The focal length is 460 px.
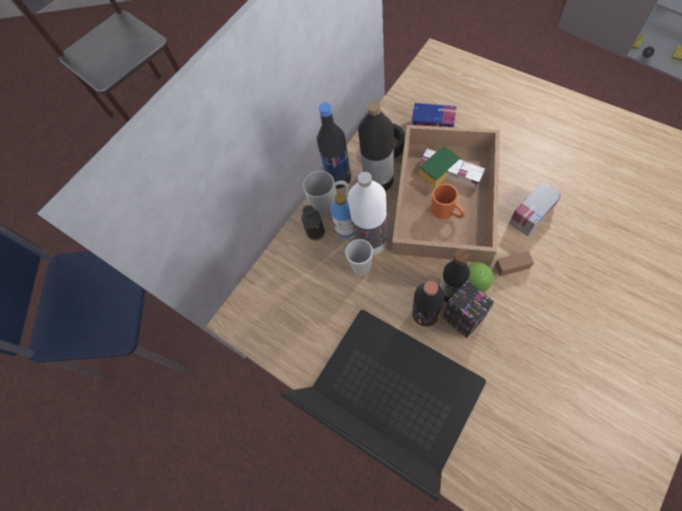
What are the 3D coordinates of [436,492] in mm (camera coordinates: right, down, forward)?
(172, 430, 833)

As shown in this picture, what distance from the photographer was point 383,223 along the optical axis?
44.53 inches

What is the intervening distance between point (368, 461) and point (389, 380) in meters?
0.916

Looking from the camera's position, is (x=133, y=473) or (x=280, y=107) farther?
(x=133, y=473)

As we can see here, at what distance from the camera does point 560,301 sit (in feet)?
3.783

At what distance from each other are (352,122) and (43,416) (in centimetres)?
188.8

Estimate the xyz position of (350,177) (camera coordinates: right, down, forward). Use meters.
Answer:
(0.029, -0.231, 1.360)

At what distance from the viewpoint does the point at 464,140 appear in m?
1.345

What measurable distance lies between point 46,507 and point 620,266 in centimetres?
230.9

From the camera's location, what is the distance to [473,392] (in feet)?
3.527

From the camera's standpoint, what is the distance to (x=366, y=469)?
1841 millimetres

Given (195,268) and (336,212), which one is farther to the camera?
(195,268)

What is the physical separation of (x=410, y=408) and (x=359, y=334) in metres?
0.214

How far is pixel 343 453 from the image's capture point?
1875 mm

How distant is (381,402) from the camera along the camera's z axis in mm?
1087

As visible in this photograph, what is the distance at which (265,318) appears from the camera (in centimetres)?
121.7

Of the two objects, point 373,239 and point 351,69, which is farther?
point 351,69
